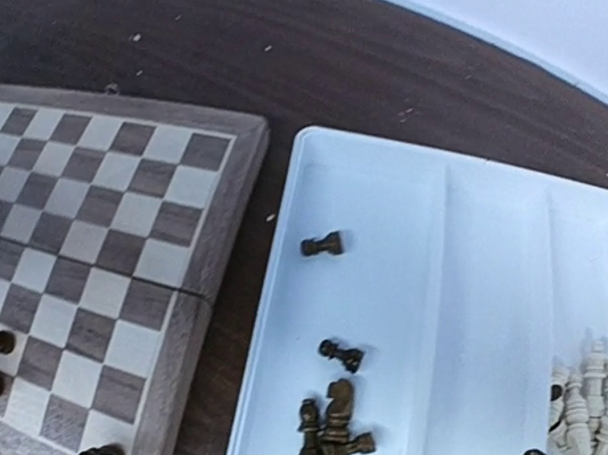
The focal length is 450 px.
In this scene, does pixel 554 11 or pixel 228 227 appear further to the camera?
pixel 554 11

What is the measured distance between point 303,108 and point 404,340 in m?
0.205

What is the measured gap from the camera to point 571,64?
1.354ft

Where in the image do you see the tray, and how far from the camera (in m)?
[494,276], 0.302 m

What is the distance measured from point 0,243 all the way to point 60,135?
0.327ft

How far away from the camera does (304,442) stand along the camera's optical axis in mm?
247

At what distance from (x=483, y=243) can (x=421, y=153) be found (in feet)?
0.266

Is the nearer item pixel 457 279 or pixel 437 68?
pixel 457 279

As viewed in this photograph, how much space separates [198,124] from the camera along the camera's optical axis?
0.331m

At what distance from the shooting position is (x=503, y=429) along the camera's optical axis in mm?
256

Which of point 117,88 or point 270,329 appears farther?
point 117,88

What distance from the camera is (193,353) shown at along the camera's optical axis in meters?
0.267

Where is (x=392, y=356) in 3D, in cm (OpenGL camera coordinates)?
(5.7, -8.3, -27.8)

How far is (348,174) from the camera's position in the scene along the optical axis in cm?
33.6

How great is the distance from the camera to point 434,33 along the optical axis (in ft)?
1.383

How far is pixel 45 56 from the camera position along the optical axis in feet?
1.331

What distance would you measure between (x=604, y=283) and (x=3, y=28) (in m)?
0.688

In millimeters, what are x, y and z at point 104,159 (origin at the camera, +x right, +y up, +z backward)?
(-151, 52, -316)
